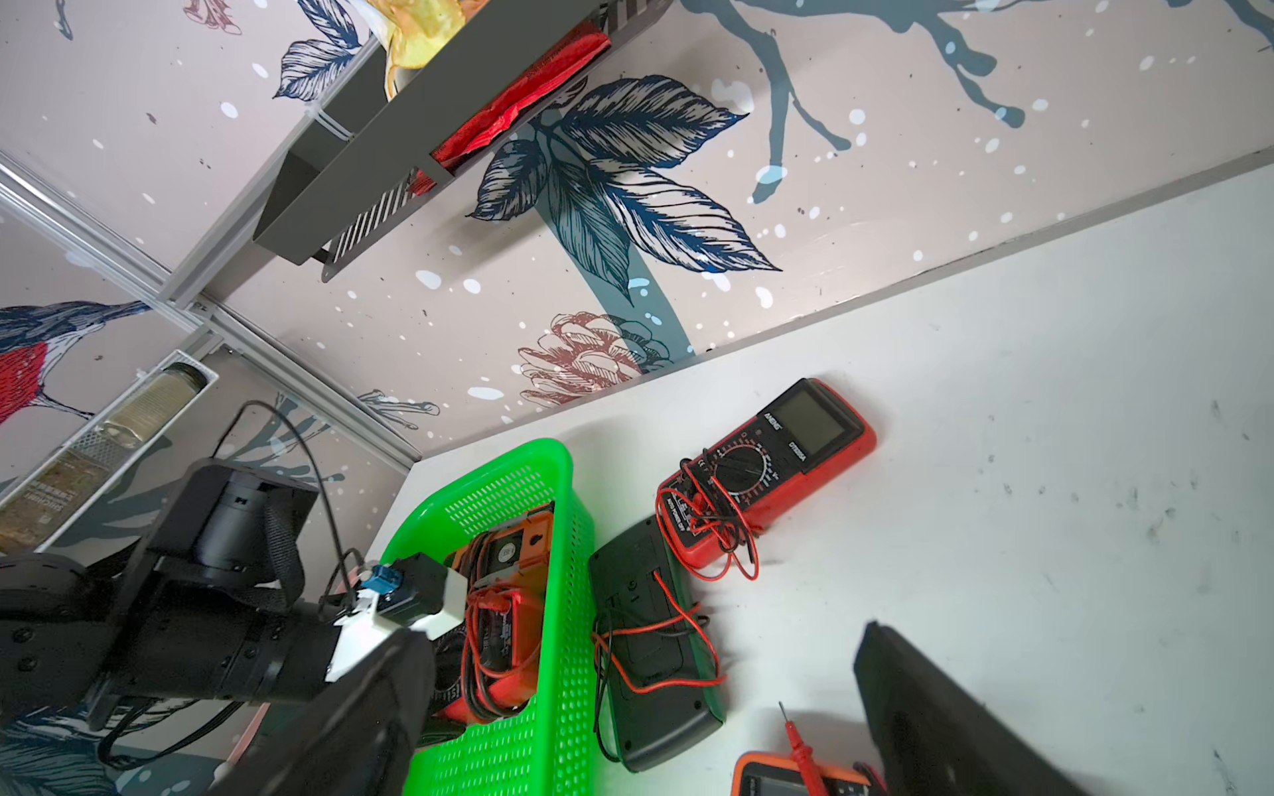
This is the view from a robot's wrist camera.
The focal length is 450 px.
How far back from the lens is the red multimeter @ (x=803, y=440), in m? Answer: Looks like 0.381 m.
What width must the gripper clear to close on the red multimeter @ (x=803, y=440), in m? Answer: About 0.082 m.
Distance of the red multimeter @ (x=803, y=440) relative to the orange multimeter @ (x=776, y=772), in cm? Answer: I get 21.7 cm.
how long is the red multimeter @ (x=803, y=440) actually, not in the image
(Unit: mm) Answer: It's about 189 mm long.
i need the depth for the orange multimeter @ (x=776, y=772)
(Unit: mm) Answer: That's 250 mm.
